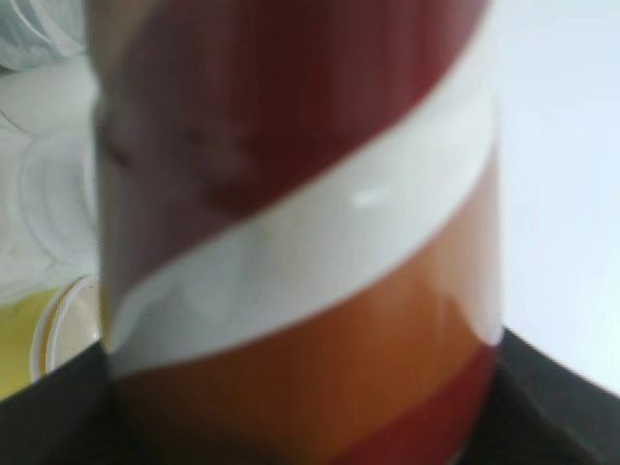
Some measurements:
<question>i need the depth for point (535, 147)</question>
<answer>427 mm</answer>
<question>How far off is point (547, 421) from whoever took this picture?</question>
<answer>63 mm</answer>
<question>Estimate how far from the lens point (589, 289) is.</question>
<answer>439 mm</answer>
